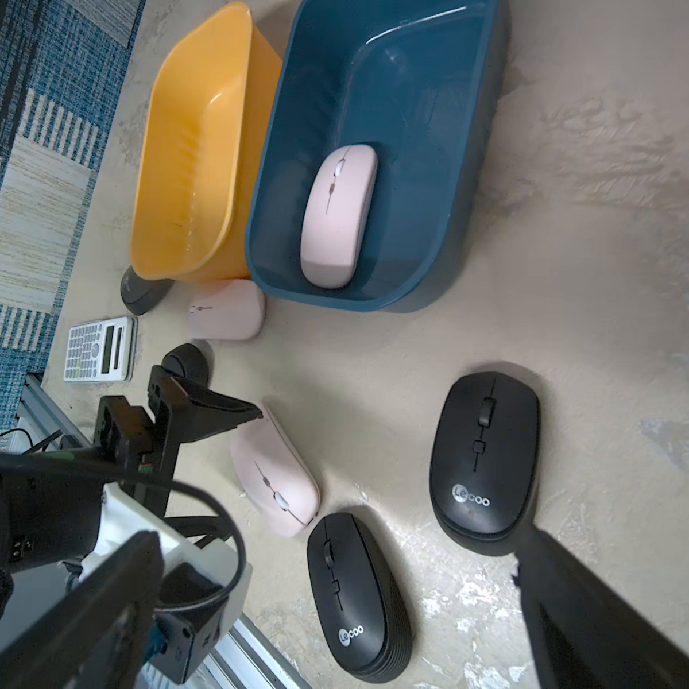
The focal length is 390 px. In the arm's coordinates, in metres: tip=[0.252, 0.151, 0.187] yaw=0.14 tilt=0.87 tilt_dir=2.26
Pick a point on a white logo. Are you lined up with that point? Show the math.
White logo: pixel (460, 494)
Where the gripper would land if it went straight down: (476, 500)
Gap right in the picture ≈ -0.009 m
Gap up in the picture ≈ 0.002 m
Picture right, in the arm's axes = (cos(yaw), sin(yaw)) = (cos(0.14), sin(0.14)) = (0.990, 0.140)
Picture up, in the arm's axes = (-sin(yaw), cos(yaw)) = (-0.140, 0.990)
Move = gap right × picture right + gap up × picture up = -0.009 × (0.990, 0.140) + 0.002 × (-0.140, 0.990) = (-0.009, 0.001) m
Goal = tip + move = (0.252, 0.151) + (-0.009, 0.001) = (0.243, 0.152) m
Distance to move = √((-0.009)² + 0.001²) = 0.009 m
Lined up (within 0.02 m)? 0.009 < 0.02, so yes
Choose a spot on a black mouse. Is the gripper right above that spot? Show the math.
Black mouse: pixel (357, 596)
Where the gripper would land if it went straight down: (476, 500)
Gap right in the picture ≈ -0.082 m
Gap up in the picture ≈ -0.062 m
Picture right, in the arm's axes = (cos(yaw), sin(yaw)) = (cos(0.14), sin(0.14)) = (0.990, 0.140)
Picture up, in the arm's axes = (-sin(yaw), cos(yaw)) = (-0.140, 0.990)
Move = gap right × picture right + gap up × picture up = -0.082 × (0.990, 0.140) + (-0.062) × (-0.140, 0.990) = (-0.073, -0.073) m
Goal = tip + move = (0.252, 0.151) + (-0.073, -0.073) = (0.179, 0.078) m
Distance to move = √((-0.073)² + (-0.073)²) = 0.103 m
Lined up (within 0.02 m)? 0.103 ≥ 0.02, so no
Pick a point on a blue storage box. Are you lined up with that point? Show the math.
Blue storage box: pixel (391, 70)
Where the gripper would land if it went straight down: (476, 500)
Gap right in the picture ≈ -0.048 m
Gap up in the picture ≈ 0.316 m
Picture right, in the arm's axes = (cos(yaw), sin(yaw)) = (cos(0.14), sin(0.14)) = (0.990, 0.140)
Picture up, in the arm's axes = (-sin(yaw), cos(yaw)) = (-0.140, 0.990)
Move = gap right × picture right + gap up × picture up = -0.048 × (0.990, 0.140) + 0.316 × (-0.140, 0.990) = (-0.092, 0.306) m
Goal = tip + move = (0.252, 0.151) + (-0.092, 0.306) = (0.160, 0.457) m
Distance to move = √((-0.092)² + 0.306²) = 0.320 m
Lined up (within 0.02 m)? 0.320 ≥ 0.02, so no
